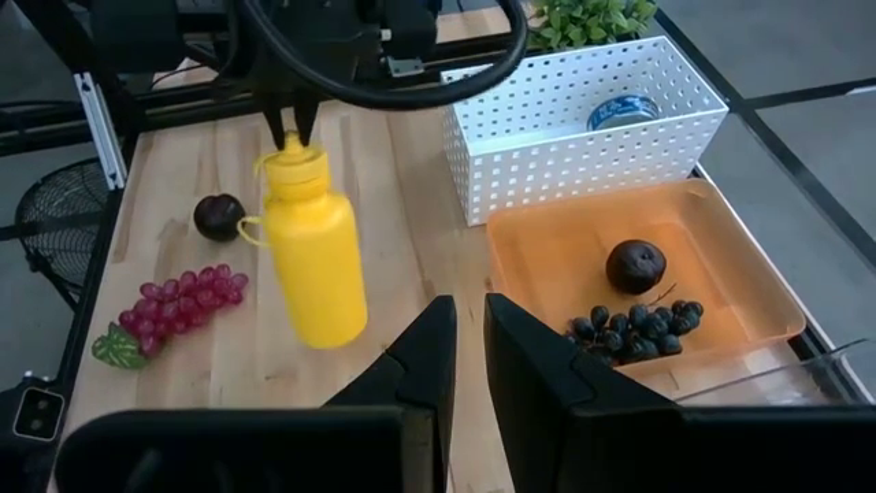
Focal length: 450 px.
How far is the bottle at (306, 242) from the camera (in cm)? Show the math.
True size ≈ 7.0 cm
Edges: (274, 259), (354, 219)
Size in pixels = √((354 − 274)² + (259 − 219)²) = 89 px
Distance from the camera = focal length × true size ÷ size in pixels = 450 × 7.0 ÷ 89 = 35.4 cm
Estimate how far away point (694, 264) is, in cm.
49.8
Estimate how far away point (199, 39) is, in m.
0.249
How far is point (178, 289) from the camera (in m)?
0.472
